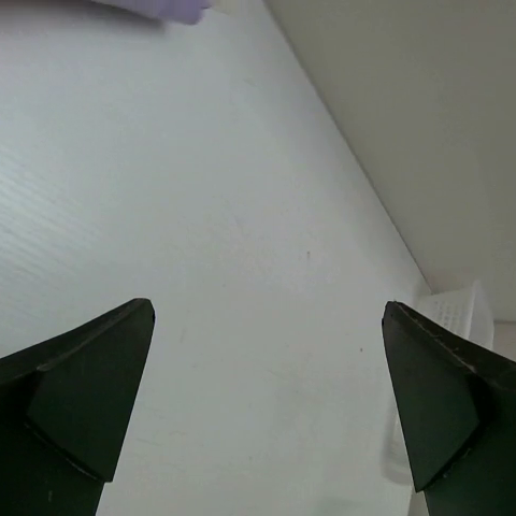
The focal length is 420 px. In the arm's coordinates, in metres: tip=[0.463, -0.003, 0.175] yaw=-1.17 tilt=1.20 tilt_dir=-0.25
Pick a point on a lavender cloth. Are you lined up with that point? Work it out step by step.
Lavender cloth: at (189, 16)
Where the gripper would land, going straight down: (34, 284)
Offset right in the picture ≈ 0.091 m
Offset up in the picture ≈ 0.180 m
Picture right, in the arm's axes = (cos(yaw), sin(yaw)) = (cos(-1.17), sin(-1.17)) = (0.390, -0.921)
Picture up, in the arm's axes = (-sin(yaw), cos(yaw)) = (0.921, 0.390)
Move = offset right * picture right + offset up * picture up = 0.091 * (0.390, -0.921) + 0.180 * (0.921, 0.390) = (0.201, -0.014) m
Goal = tip + move = (0.463, -0.003) + (0.201, -0.014) = (0.664, -0.017) m
Length of the move = sqrt(0.201^2 + (-0.014)^2) = 0.201 m
Lined up (within 0.02 m)? 0.201 >= 0.02, so no
